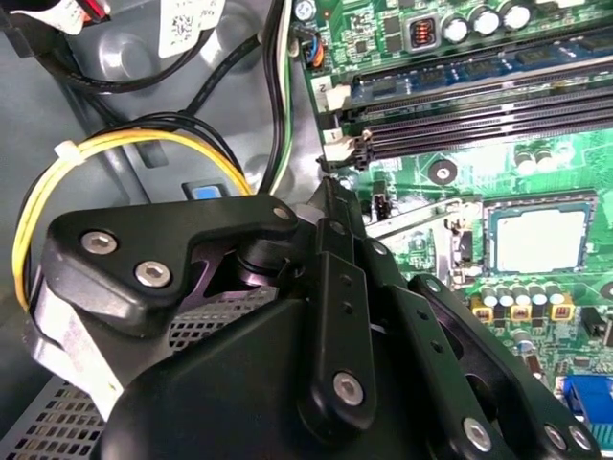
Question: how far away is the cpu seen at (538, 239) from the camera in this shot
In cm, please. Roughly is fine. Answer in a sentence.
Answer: The depth at the cpu seen at (538, 239) is 16 cm.

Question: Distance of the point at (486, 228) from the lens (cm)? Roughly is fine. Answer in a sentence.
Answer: From where the picture was taken, the point at (486, 228) is about 17 cm away.

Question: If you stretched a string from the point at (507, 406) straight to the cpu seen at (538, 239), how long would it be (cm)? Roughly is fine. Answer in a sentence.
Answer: The segment joining the point at (507, 406) and the cpu seen at (538, 239) has a length of 10 cm.

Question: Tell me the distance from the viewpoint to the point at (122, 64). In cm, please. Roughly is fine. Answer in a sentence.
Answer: Seen from the camera, the point at (122, 64) lies at a depth of 17 cm.

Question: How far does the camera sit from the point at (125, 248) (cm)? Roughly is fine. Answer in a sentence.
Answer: Looking through the camera, the point at (125, 248) is about 8 cm away.

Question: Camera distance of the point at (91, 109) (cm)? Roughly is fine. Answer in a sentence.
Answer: Along the camera's viewing axis, the point at (91, 109) is 19 cm out.

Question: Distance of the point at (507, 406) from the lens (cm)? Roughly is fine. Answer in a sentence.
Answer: Relative to the camera, the point at (507, 406) sits at a depth of 9 cm.

